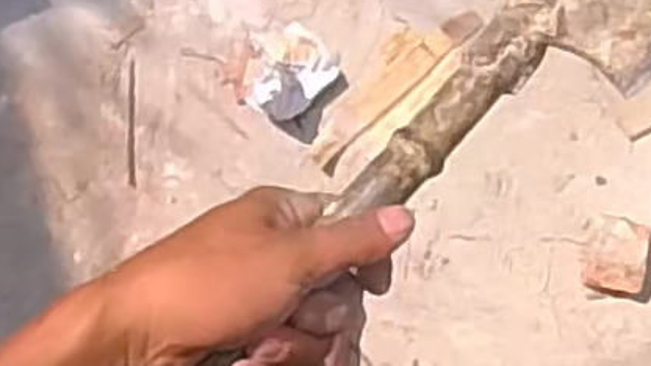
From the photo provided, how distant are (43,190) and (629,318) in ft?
2.507

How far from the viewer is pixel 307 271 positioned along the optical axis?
440mm

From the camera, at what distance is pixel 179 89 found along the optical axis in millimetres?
1351

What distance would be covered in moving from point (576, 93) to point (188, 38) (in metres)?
0.501

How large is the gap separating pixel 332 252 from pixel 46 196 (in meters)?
0.971

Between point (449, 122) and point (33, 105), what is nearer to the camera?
point (449, 122)

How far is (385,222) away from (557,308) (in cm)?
93.0

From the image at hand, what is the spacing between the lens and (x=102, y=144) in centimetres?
135.1

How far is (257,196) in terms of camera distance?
1.519ft

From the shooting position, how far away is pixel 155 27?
1.353 m

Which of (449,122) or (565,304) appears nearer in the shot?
(449,122)

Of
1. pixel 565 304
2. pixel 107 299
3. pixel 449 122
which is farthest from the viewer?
pixel 565 304

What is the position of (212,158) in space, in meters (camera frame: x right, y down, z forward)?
(-0.142, -0.032, 1.362)

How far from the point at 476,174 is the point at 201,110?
1.183 ft

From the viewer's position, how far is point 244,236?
1.437 feet

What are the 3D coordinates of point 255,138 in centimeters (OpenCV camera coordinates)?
(-8.7, -5.8, 136.0)

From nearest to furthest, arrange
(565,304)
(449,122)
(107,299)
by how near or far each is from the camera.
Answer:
(107,299) → (449,122) → (565,304)

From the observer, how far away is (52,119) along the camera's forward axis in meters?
1.351

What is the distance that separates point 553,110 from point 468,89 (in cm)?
86.3

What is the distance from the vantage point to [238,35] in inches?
53.03

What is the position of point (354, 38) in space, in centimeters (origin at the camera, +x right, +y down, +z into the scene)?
(3.8, -18.8, 135.4)

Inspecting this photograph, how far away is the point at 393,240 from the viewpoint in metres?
0.458
